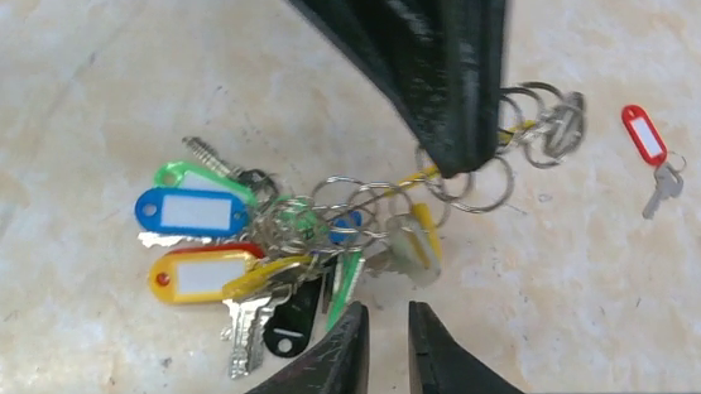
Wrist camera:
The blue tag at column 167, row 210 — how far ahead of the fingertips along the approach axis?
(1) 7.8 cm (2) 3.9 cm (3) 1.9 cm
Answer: (1) 7.8 cm
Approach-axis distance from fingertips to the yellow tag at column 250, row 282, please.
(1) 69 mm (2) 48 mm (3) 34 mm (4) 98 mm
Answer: (2) 48 mm
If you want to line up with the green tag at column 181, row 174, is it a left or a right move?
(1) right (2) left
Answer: (2) left
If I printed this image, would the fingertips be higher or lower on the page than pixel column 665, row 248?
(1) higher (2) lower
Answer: (2) lower
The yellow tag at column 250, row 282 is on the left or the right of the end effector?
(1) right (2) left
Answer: (2) left
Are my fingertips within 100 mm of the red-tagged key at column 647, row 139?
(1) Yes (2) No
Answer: (2) No
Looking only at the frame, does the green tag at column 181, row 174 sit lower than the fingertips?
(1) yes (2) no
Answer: (2) no
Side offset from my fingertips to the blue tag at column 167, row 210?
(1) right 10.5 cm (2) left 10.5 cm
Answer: (2) left 10.5 cm
